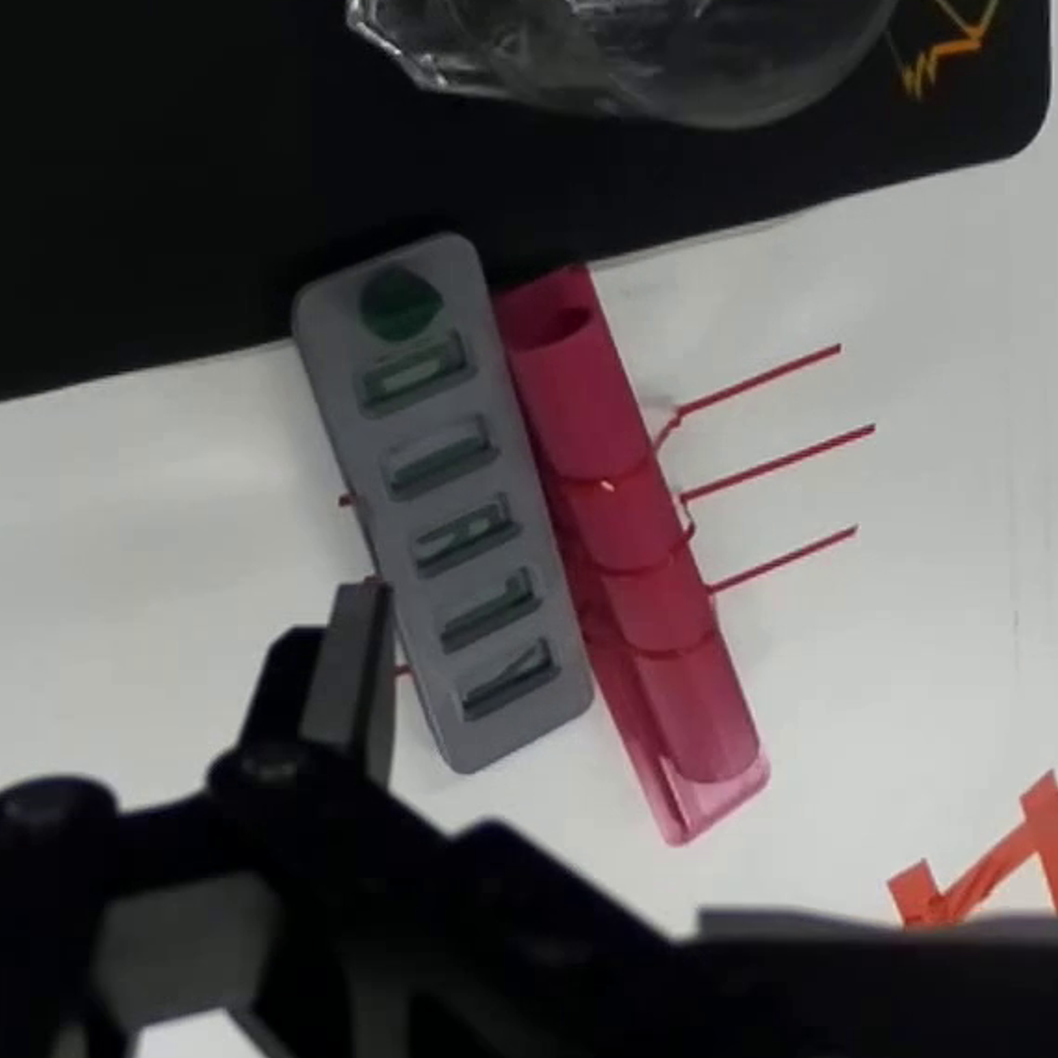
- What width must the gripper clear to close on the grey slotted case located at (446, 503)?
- It's about 50 millimetres across.
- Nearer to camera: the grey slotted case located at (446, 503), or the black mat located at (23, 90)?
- the black mat
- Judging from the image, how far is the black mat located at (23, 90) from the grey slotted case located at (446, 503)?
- Roughly 142 millimetres.
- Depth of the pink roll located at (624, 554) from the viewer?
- About 350 millimetres from the camera.
